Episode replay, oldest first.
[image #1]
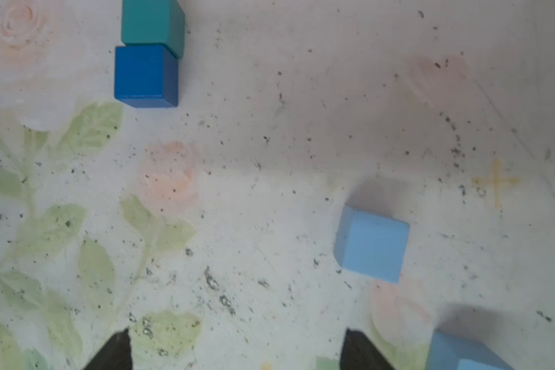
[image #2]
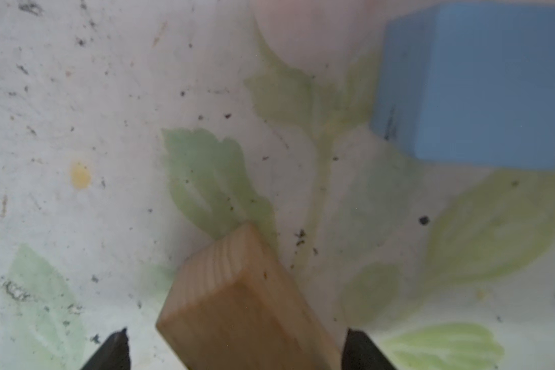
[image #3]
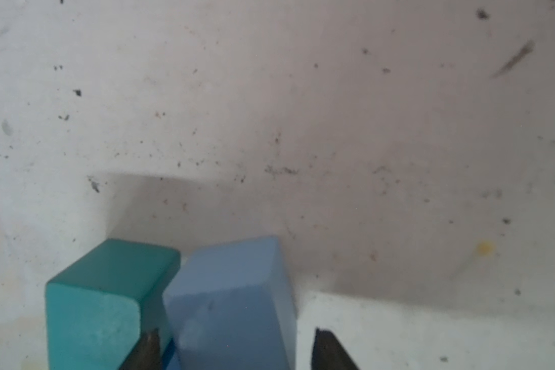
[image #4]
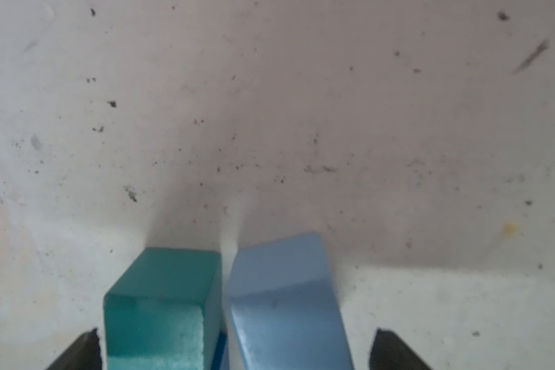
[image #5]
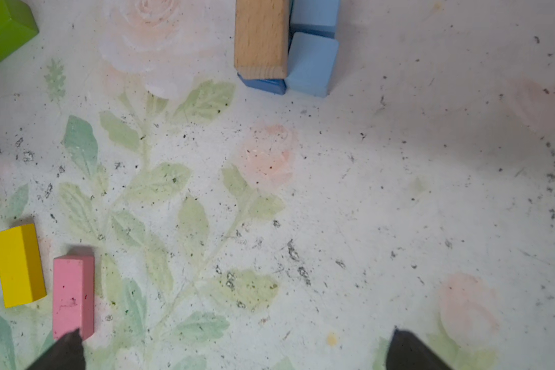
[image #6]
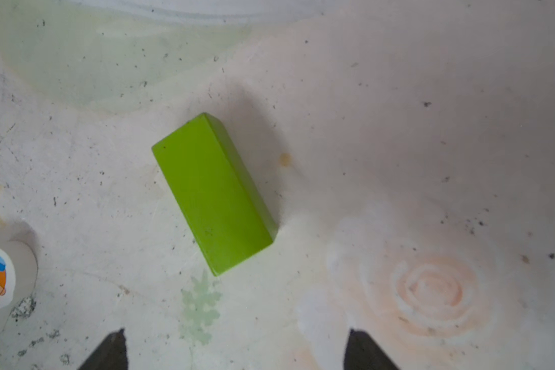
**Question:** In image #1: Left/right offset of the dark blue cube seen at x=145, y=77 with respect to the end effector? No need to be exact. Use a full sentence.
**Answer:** The off-center distance of the dark blue cube seen at x=145, y=77 from the gripper centerline is 5 cm left.

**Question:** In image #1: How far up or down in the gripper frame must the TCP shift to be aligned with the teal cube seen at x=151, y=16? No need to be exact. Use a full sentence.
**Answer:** According to the wrist camera, the teal cube seen at x=151, y=16 sits relative to the claw's center line at 7 cm up.

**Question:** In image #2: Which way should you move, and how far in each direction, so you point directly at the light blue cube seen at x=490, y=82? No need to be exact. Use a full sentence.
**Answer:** Along its own axes, the gripper should go toward the light blue cube seen at x=490, y=82 by 5 cm right and 7 cm up.

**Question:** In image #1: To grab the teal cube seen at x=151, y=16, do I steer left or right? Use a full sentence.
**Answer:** With the gripper as reference, the teal cube seen at x=151, y=16 sits to the left.

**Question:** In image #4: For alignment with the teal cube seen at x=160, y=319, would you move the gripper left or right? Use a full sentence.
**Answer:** Aligning the TCP with the teal cube seen at x=160, y=319 requires a shift to the left.

